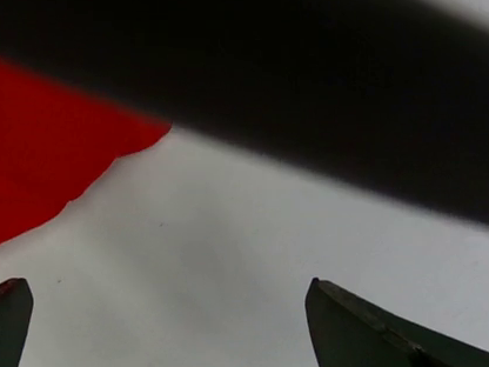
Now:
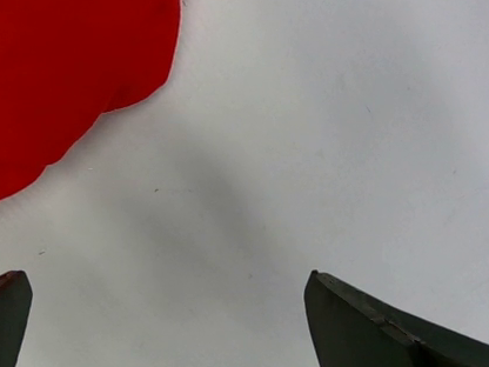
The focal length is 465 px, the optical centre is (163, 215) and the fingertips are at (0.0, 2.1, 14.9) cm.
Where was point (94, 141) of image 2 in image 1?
[109, 182]
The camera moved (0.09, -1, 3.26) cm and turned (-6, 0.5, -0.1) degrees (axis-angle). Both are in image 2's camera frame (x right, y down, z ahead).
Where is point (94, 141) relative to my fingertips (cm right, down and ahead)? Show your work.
Match in image 1: (109, 182)
Lens distortion: small
Corrected for the turn = (109, 182) rotated by (6, -0.5, 0.1) degrees = (104, 132)
Disparity in x = 104 - 94 = 10 px
Pixels from centre = 104 - 163 = -59 px
Depth = (focal length × move right - pixels from centre × move ahead) / disparity = (465 × 0.09 - (-59) × 3.26) / 10 = (41.85 - (-192.34)) / 10 = 234.19 / 10 = 23.4 cm
Right of the camera = (x - centre x) × depth / focal length = (94 - 163) × 23.4 / 465 = -3.5 cm
Down from the camera = (y - centre y) × depth / focal length = (141 - 215) × 23.4 / 465 = -3.7 cm
Offset = (right, down, depth) - fingertips = (-3.5, -3.7, 23.4) - (0.0, 2.1, 14.9) = (-3.5, -5.8, 8.5) cm
Between the fingers? no
